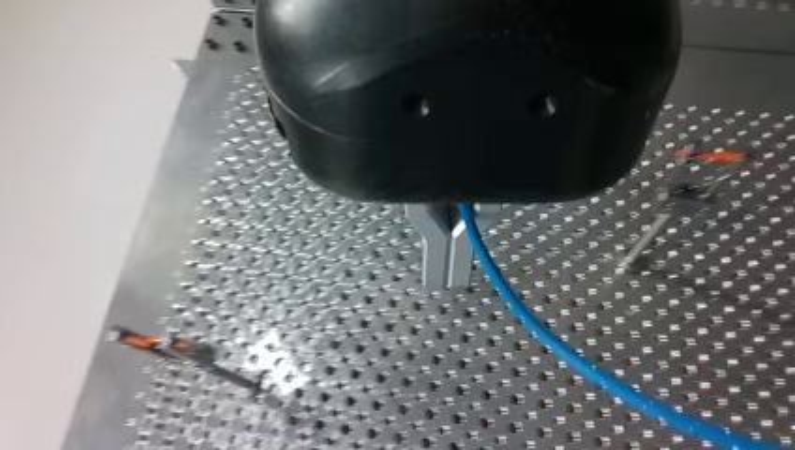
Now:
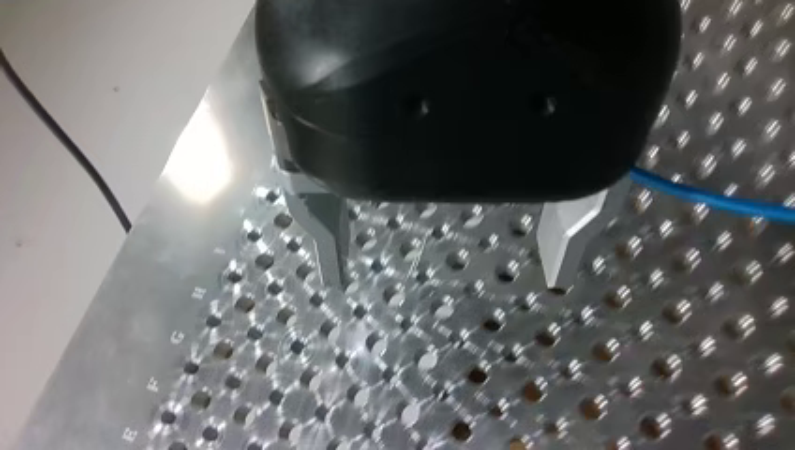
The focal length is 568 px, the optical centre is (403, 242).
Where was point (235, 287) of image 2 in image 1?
out of view
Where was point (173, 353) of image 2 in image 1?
out of view
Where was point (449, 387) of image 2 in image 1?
out of view
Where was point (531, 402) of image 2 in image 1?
out of view
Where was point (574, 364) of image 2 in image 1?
out of view
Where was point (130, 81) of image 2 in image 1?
out of view
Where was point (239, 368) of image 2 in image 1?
out of view
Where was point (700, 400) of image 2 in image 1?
out of view
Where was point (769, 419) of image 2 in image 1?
out of view
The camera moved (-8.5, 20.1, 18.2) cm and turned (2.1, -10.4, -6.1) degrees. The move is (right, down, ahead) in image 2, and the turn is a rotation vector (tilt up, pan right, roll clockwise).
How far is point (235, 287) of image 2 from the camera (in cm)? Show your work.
In image 1: out of view, so can't triangulate
Depth by eye ~ 24.3 cm
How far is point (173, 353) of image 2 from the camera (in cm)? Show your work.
In image 1: out of view, so can't triangulate
Depth by eye ~ 23.6 cm
